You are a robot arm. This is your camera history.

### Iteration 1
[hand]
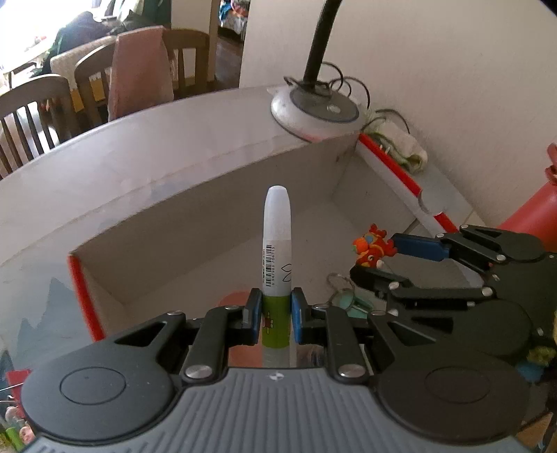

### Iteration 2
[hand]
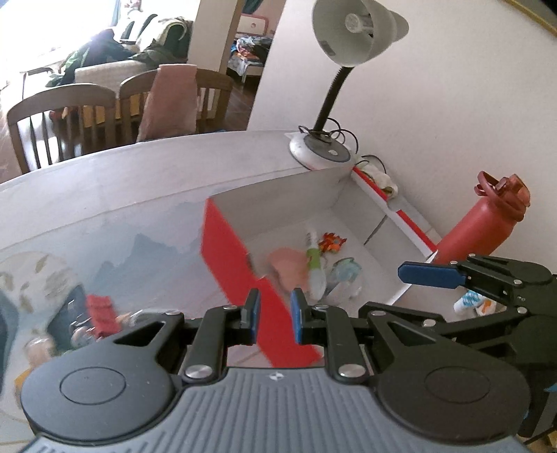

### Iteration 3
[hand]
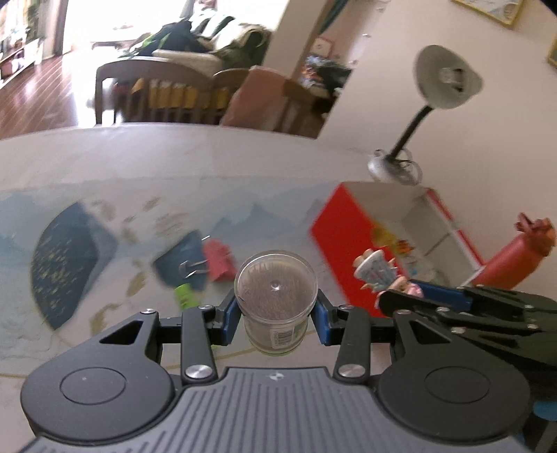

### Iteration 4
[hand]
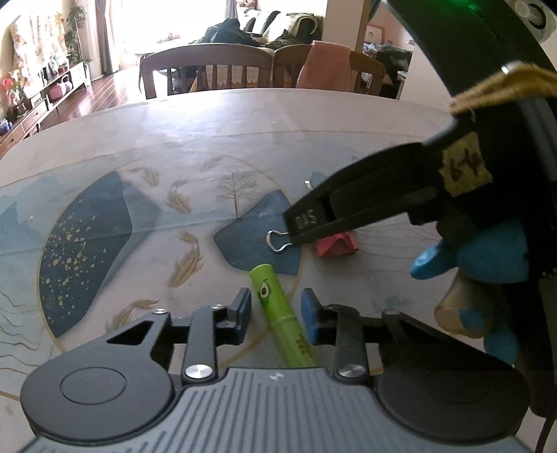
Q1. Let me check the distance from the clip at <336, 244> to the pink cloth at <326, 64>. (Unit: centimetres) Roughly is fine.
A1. 86 cm

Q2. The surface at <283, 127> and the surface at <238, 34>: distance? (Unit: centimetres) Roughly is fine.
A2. 189 cm

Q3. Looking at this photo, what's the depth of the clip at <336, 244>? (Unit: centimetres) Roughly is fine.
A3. 18 cm

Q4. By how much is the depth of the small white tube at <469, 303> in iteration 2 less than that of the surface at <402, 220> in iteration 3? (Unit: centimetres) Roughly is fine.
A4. 16 cm

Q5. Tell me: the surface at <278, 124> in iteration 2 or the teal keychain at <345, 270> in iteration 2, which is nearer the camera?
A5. the teal keychain at <345, 270> in iteration 2

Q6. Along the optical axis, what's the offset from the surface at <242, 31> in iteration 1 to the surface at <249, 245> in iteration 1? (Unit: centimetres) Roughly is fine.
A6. -201 cm

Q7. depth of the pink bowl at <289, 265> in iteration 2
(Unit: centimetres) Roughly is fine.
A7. 36 cm

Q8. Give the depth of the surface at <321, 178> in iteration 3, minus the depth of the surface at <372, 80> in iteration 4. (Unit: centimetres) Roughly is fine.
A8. -28 cm

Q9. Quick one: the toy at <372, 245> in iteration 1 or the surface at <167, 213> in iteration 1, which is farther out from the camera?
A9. the toy at <372, 245> in iteration 1

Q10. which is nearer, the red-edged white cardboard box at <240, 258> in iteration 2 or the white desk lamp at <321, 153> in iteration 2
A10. the red-edged white cardboard box

